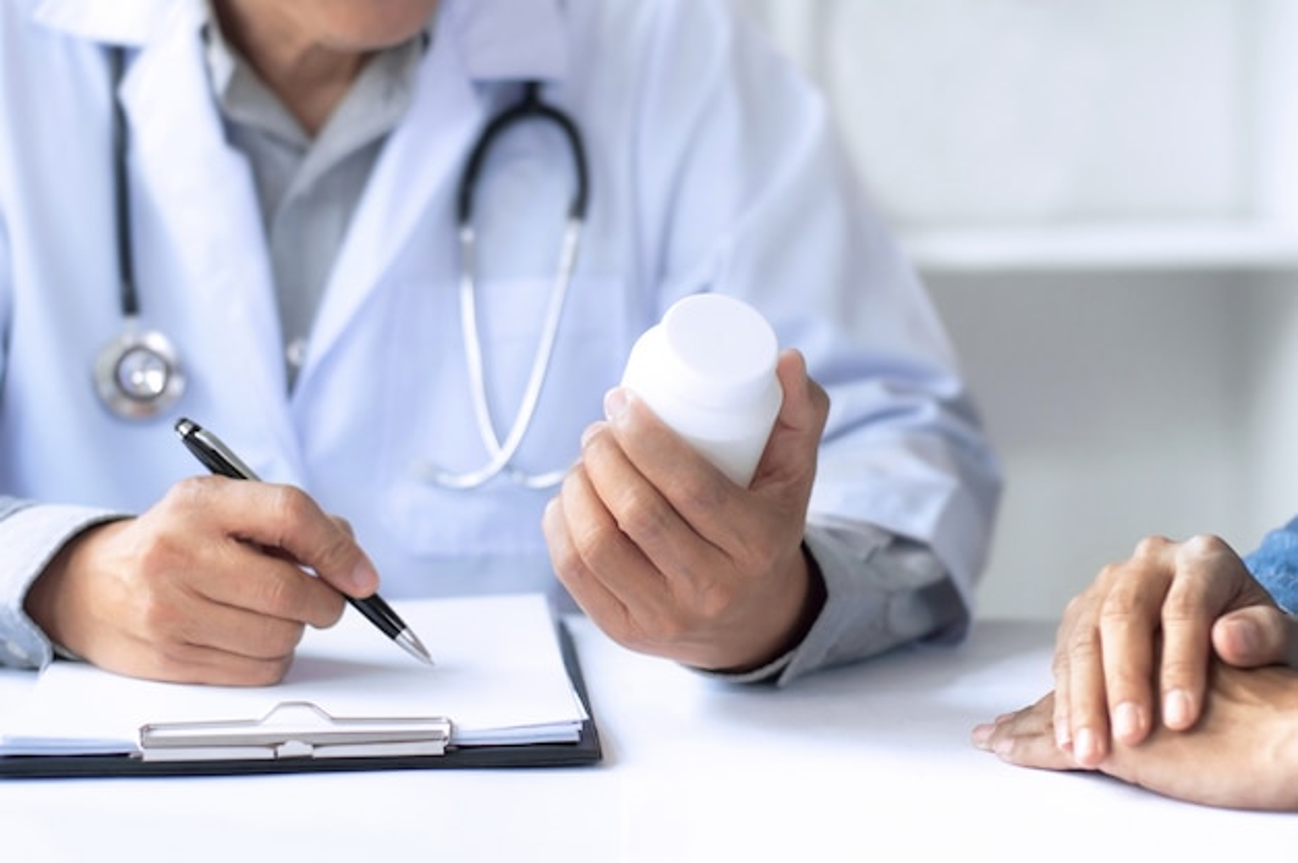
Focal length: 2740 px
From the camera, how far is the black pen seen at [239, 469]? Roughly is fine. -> That's 107 cm.
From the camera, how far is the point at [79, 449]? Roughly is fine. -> That's 130 cm.
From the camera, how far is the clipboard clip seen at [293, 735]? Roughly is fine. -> That's 98 cm.
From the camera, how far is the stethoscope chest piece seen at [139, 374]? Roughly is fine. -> That's 131 cm.
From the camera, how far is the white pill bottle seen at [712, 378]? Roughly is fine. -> That's 94 cm.
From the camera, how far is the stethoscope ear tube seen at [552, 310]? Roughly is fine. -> That's 136 cm.
